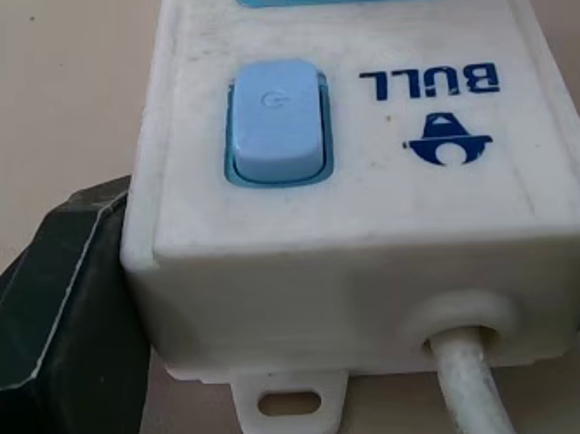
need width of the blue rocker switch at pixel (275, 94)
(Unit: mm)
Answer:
10 mm.
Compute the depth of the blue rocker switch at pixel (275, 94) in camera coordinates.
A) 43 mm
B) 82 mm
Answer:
B
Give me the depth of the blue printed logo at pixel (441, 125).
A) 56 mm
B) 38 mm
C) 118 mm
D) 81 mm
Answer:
D
